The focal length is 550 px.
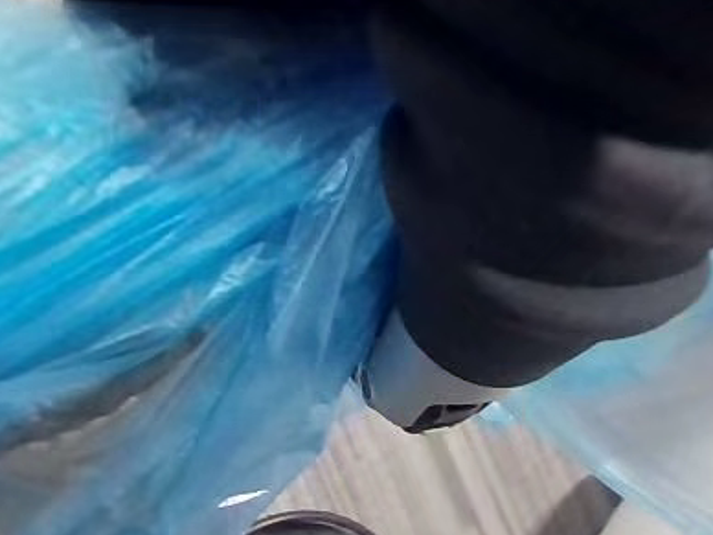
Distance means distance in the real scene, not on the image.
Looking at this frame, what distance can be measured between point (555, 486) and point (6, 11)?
0.925m

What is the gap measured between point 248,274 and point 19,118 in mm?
34

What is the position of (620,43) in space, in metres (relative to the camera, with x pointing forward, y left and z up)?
(0.046, -0.022, 0.019)

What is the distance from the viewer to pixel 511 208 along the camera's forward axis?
62mm

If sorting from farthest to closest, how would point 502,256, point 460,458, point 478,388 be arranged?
point 460,458
point 478,388
point 502,256

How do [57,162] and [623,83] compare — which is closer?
[623,83]

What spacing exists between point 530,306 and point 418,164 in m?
0.023

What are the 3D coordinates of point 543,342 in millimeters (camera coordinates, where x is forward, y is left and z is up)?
(76, -27, -11)

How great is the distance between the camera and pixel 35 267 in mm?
83

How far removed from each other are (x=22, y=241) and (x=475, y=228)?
2.41 inches

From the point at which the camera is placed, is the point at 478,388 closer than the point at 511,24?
No

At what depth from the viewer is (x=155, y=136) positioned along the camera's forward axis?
7.7cm

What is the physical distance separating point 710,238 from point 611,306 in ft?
0.048

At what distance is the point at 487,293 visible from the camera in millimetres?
70

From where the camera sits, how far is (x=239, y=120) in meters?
0.076

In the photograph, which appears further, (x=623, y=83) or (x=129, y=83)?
(x=129, y=83)

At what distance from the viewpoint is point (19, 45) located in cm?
7.6

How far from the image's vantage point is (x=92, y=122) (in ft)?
0.252

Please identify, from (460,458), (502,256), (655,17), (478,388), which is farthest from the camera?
(460,458)

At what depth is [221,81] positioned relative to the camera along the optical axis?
0.245 ft

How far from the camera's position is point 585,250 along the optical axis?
2.35 inches

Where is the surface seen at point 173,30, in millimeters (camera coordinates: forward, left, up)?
(72, 22, 28)
